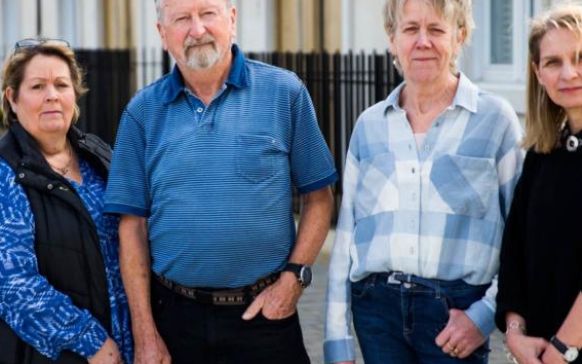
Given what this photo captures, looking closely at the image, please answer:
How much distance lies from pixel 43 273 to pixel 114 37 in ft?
51.8

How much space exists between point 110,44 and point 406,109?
16.0 m

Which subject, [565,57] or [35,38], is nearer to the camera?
[565,57]

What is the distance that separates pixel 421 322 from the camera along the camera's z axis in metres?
3.62

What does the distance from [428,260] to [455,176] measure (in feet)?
0.79

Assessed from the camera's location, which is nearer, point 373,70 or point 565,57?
point 565,57

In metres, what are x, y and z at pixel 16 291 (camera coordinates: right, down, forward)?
(-0.75, 0.30, 3.60)

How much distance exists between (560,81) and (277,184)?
853 millimetres

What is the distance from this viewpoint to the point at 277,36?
47.5ft

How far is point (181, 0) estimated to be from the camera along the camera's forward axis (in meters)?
3.68

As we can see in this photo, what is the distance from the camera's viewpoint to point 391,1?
363 centimetres

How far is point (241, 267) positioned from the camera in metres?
3.72

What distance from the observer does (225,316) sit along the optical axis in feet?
12.3

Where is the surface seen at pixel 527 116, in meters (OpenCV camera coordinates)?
(0.62, -0.17, 3.53)

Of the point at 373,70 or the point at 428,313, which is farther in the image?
the point at 373,70

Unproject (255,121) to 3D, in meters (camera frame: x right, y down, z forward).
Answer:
(-0.10, -0.17, 3.74)

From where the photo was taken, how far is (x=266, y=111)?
3762mm

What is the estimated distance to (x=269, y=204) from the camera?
3.73 metres

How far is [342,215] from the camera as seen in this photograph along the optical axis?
3.87 metres

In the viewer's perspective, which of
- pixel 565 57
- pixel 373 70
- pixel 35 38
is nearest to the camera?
pixel 565 57

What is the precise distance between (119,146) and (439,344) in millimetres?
1068

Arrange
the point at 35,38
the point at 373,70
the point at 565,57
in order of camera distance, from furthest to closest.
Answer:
the point at 373,70, the point at 35,38, the point at 565,57

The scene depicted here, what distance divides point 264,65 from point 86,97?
1285 cm
